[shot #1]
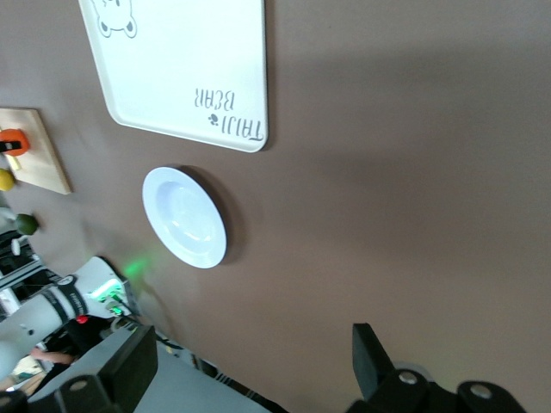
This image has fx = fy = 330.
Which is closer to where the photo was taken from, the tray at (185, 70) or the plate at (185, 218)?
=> the tray
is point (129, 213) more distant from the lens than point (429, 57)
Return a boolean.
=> true
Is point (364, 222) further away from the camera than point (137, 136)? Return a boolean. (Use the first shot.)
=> false
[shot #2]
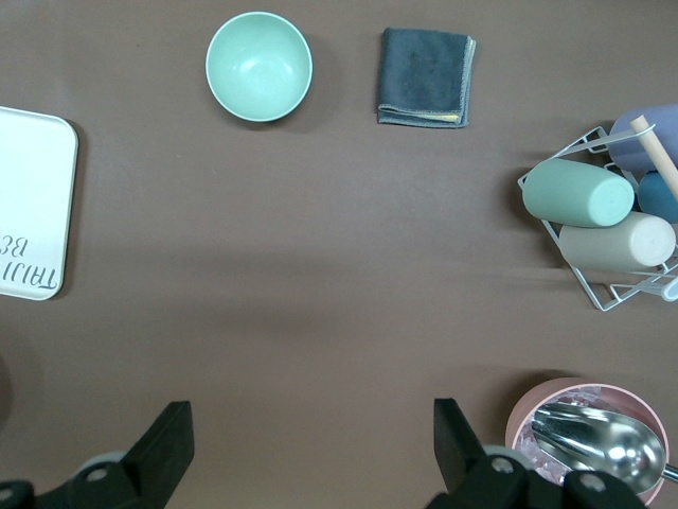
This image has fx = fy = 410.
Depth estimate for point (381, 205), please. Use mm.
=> ~580 mm
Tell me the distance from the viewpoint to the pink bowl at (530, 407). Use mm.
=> ~524 mm
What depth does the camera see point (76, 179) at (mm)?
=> ~586 mm
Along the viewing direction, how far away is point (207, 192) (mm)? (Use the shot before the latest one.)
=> ~621 mm
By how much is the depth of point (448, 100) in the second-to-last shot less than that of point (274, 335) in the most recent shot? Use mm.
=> 258 mm
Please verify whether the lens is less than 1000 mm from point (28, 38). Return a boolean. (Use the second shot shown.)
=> true
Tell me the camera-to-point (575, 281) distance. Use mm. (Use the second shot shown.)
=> ~584 mm
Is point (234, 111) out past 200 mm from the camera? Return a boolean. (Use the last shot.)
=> true
